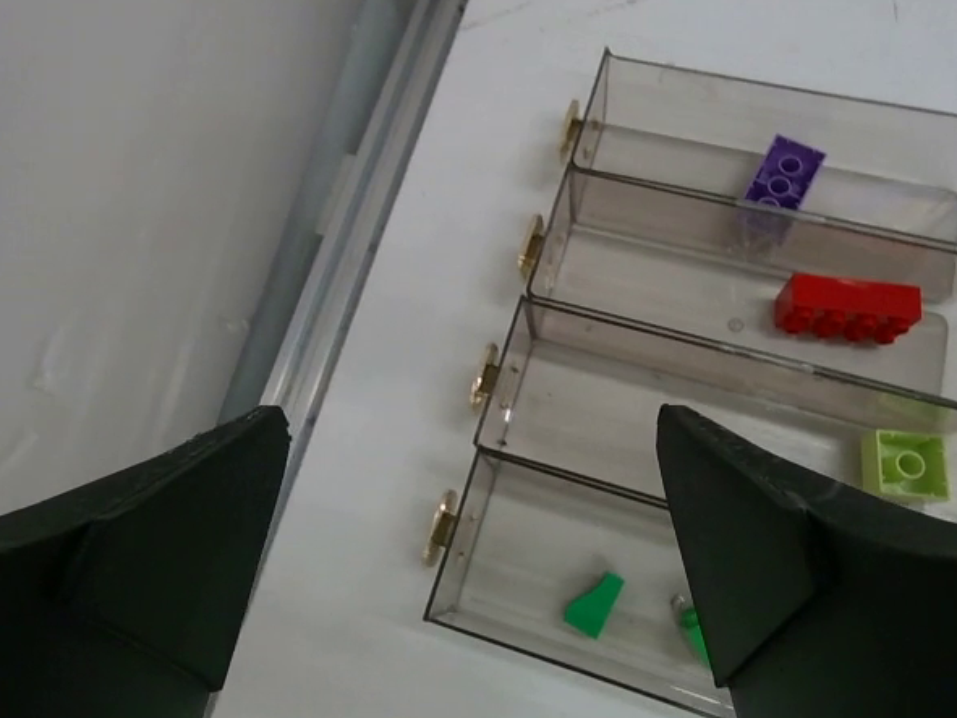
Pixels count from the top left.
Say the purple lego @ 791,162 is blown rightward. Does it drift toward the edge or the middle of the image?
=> the edge
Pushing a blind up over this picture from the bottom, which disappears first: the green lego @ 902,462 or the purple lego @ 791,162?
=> the green lego
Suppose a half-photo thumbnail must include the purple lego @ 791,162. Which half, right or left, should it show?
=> right
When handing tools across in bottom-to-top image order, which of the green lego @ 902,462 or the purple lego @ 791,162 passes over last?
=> the purple lego
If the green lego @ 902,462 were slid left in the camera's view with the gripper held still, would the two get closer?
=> yes
